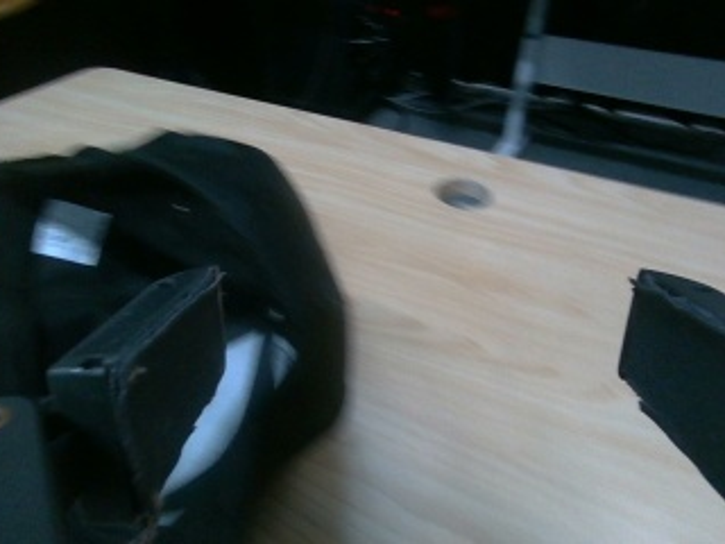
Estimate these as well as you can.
Seen from the camera, point (708, 148) lies at a depth of 1.8 m.
Seen from the camera, point (365, 82) lies at a depth of 1.9 m.
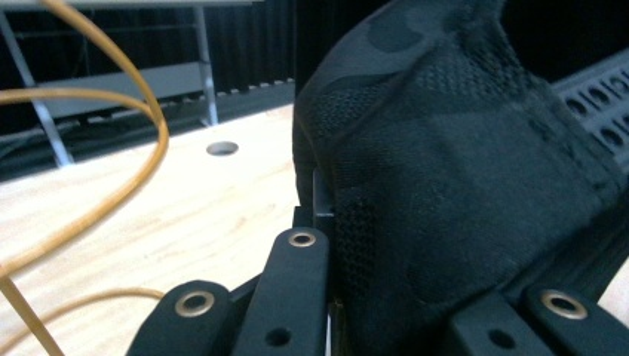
Seen from the camera, point (252, 43) lies at a depth of 2.4 m.
Seen from the camera, point (215, 77) lies at a depth of 2.3 m.
